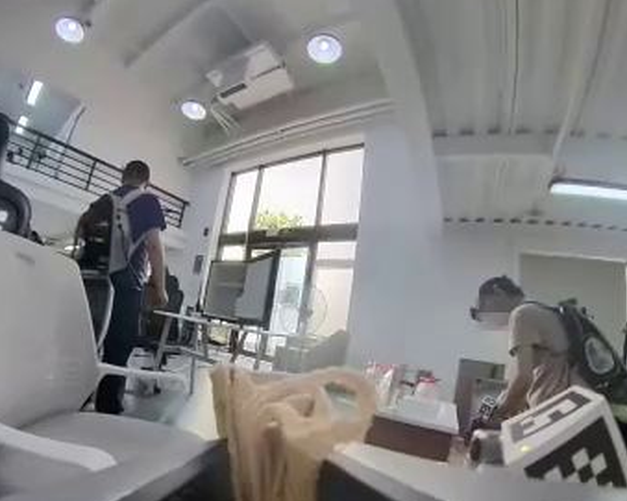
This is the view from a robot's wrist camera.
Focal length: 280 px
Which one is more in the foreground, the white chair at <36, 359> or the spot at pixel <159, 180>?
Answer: white chair at <36, 359>
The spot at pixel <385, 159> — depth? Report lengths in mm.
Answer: 4748
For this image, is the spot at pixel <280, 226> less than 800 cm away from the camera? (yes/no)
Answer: Yes
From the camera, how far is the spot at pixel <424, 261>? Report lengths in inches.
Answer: 160.5
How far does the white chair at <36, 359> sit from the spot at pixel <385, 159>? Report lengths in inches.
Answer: 197.8
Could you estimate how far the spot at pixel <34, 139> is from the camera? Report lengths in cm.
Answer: 367.0
